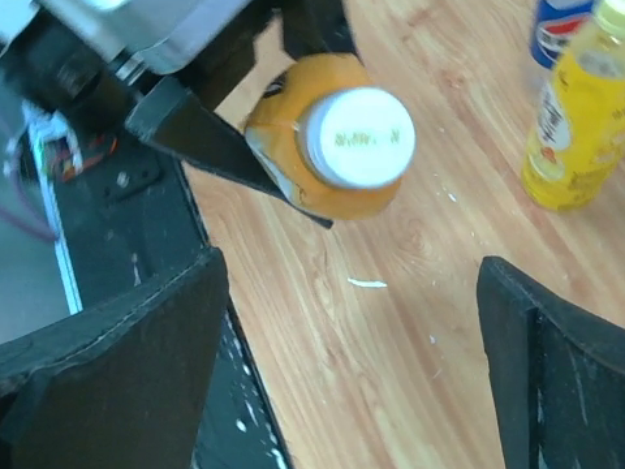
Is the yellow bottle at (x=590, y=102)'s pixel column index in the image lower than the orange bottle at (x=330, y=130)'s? no
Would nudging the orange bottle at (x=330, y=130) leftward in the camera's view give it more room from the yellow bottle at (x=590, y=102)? yes
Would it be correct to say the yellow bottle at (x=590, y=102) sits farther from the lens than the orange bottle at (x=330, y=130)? yes
